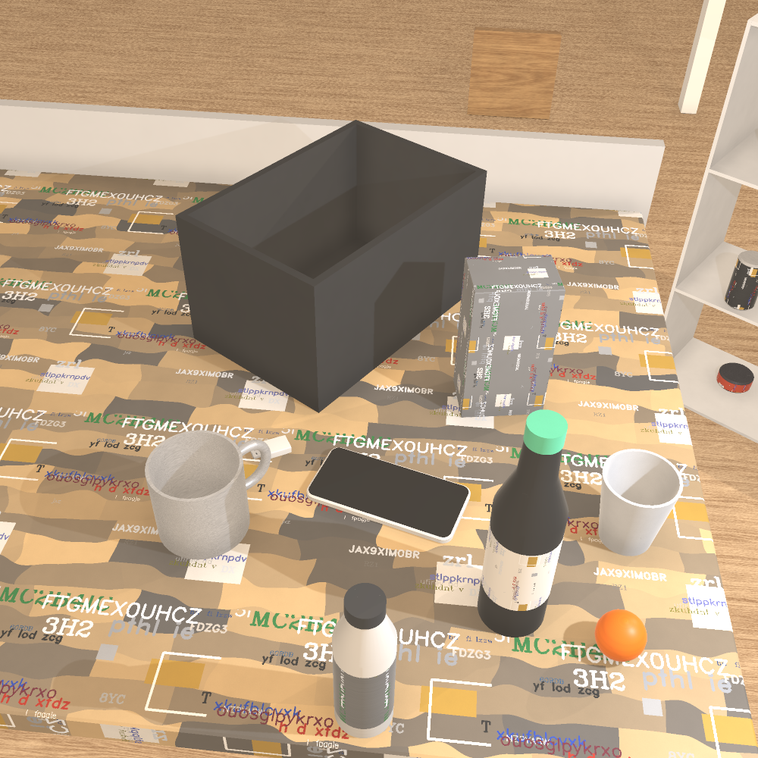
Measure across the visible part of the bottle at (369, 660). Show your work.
Physical size ~ 4.6 cm
Edge pixels: (333, 660), (396, 660)
Size in the image = 396 - 333 = 63 px
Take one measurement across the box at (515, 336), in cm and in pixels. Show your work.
Physical size ~ 10.3 cm
Edge pixels: (457, 331), (556, 340)
Size in the image = sqrt((556 - 457)**2 + (340 - 331)**2) = 99 px
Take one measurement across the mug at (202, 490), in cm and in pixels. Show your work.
Physical size ~ 11.9 cm
Edge pixels: (190, 559), (213, 432)
Size in the image = sqrt((213 - 190)**2 + (559 - 432)**2) = 129 px
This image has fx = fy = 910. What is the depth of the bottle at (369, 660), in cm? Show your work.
Distance from the camera = focal length * physical size / size in the image = 910 * 4.6 / 63 = 66.4 cm
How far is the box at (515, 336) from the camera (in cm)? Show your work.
Distance from the camera = focal length * physical size / size in the image = 910 * 10.3 / 99 = 94.7 cm
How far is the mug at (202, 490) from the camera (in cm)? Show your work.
Distance from the camera = focal length * physical size / size in the image = 910 * 11.9 / 129 = 83.9 cm
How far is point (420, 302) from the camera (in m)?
1.072
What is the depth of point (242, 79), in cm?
366.3
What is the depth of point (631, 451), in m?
0.847
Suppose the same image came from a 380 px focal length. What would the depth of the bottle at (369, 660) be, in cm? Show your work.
Distance from the camera = focal length * physical size / size in the image = 380 * 4.6 / 63 = 27.7 cm
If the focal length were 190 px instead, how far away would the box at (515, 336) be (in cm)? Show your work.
Distance from the camera = focal length * physical size / size in the image = 190 * 10.3 / 99 = 19.8 cm
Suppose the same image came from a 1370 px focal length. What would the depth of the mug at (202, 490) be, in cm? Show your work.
Distance from the camera = focal length * physical size / size in the image = 1370 * 11.9 / 129 = 126.4 cm
